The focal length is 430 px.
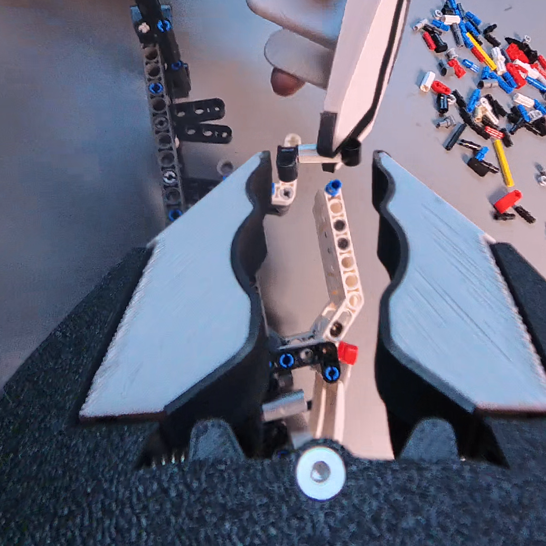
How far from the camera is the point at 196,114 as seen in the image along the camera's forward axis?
0.18 m

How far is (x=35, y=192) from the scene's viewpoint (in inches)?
8.75

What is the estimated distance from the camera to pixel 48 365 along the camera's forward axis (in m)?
0.08

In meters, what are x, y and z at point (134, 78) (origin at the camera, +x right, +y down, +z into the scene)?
(-0.081, -0.118, 0.246)

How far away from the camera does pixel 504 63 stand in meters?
0.32

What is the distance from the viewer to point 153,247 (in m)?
0.10

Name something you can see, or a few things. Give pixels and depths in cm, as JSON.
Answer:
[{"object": "partly built Lego chassis", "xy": [335, 247], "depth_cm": 17.6}]

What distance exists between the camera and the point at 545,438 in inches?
2.36

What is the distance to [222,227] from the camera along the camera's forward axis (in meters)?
0.10

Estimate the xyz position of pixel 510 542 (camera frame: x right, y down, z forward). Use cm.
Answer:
(2.6, 2.8, 4.9)

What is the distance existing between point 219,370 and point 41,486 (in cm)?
2.5

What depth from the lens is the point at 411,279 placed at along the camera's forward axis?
84 mm
